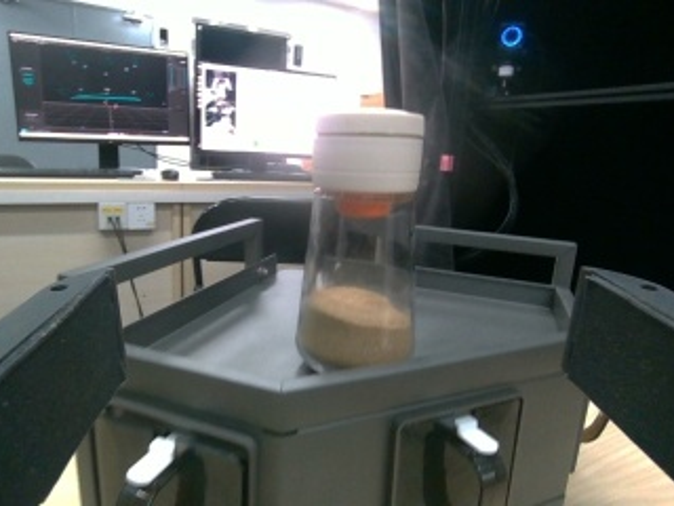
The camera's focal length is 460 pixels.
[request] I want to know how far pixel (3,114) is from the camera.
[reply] 2.73 m
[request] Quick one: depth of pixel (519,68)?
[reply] 1.55 m
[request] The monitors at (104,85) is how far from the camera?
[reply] 1.59 m
